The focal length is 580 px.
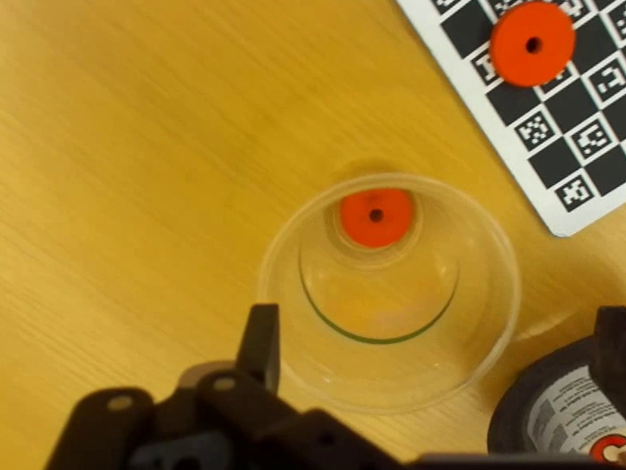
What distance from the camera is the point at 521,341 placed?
0.337 meters

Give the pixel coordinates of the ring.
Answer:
(375, 230)

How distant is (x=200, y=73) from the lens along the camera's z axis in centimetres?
29.4

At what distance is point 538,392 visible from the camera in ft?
1.050

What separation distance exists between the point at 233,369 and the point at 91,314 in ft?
0.817

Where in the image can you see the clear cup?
[384,369]

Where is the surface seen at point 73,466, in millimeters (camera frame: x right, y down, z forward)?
(-37, 36, 91)

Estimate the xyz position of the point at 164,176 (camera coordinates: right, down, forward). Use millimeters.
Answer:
(-78, -31, 313)

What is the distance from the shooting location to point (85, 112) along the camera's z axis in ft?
0.995

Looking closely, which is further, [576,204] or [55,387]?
[55,387]

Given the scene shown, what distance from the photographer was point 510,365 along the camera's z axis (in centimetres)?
34.3

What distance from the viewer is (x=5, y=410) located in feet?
1.201

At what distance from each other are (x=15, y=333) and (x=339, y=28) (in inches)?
9.97

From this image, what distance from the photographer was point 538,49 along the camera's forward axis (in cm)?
26.7

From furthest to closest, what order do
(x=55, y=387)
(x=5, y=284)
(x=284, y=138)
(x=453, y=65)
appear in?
(x=55, y=387) → (x=5, y=284) → (x=284, y=138) → (x=453, y=65)

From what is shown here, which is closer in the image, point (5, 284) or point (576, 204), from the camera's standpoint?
point (576, 204)

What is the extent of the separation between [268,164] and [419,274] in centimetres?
10.3

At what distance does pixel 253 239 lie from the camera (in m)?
0.322

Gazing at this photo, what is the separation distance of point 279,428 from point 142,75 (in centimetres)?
24.3
